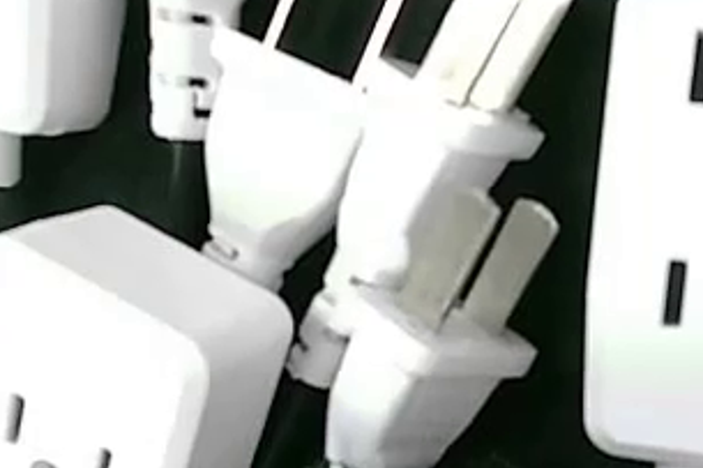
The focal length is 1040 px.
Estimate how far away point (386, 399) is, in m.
0.112
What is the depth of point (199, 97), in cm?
11.8
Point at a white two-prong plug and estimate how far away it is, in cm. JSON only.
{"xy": [427, 358], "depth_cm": 10.8}
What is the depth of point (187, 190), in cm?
12.6
